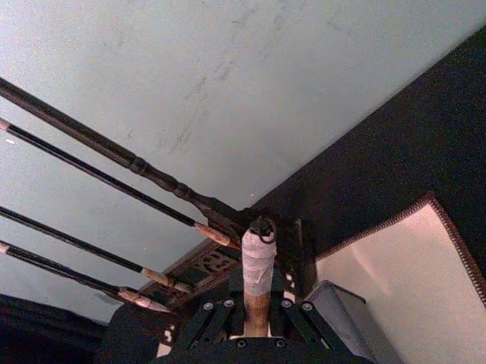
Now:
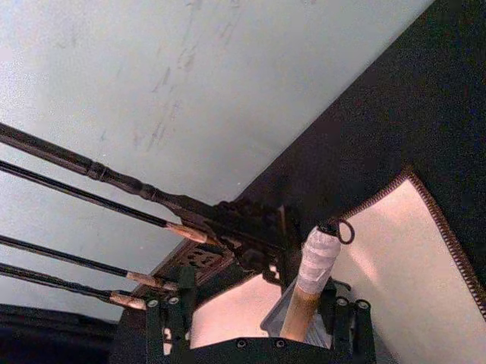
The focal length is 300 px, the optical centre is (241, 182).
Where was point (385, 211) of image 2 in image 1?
[403, 233]
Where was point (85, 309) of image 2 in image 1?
[75, 305]
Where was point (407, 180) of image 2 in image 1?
[428, 205]
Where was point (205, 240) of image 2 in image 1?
[227, 243]
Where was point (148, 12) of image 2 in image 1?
[195, 24]
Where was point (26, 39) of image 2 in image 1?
[76, 36]
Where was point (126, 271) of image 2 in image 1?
[141, 267]
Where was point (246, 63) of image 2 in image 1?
[278, 81]
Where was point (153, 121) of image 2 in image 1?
[181, 126]
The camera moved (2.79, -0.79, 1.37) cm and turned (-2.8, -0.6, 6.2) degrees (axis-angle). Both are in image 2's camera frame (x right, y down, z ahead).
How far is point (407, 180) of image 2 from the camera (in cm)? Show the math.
In image 1: (428, 205)
Lens distortion: small
Corrected for the turn = (428, 205) rotated by (2.8, 0.6, -6.2) degrees = (433, 170)
Parallax in x = 433 - 407 = 26 px
Pixels from centre = 433 - 241 = 192 px
Depth = (focal length · move right - pixels from centre · move ahead) / parallax = (300 · 2.79 - 192 · 1.37) / 26 = (837 - 263.04) / 26 = 573.96 / 26 = 22.1 cm
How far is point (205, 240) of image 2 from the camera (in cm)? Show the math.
In image 1: (227, 243)
Lens distortion: small
Corrected for the turn = (227, 243) rotated by (2.8, 0.6, -6.2) degrees = (236, 229)
Parallax in x = 236 - 205 = 31 px
Pixels from centre = 236 - 241 = -5 px
Depth = (focal length · move right - pixels from centre · move ahead) / parallax = (300 · 2.79 - (-5) · 1.37) / 31 = (837 - (-6.85)) / 31 = 843.85 / 31 = 27.2 cm
